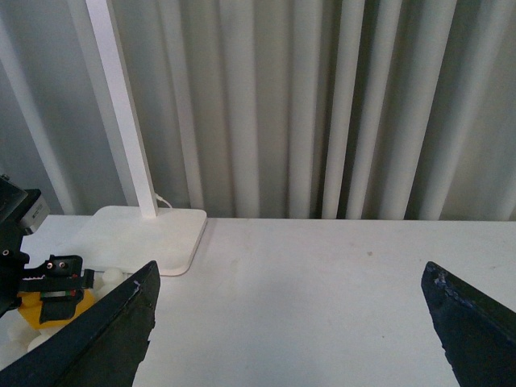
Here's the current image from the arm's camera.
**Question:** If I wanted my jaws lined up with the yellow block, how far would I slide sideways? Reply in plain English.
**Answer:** Compared with the fingertips, the yellow block sits off to the side by 21 cm to the left.

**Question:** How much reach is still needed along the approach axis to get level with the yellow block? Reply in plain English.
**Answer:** To be level with the yellow block, the gripper must still advance 12 cm.

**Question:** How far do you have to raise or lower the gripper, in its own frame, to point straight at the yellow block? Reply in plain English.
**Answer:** In the eye-in-hand camera, the up/down gap between the gripper's aim and the yellow block is 16 cm down.

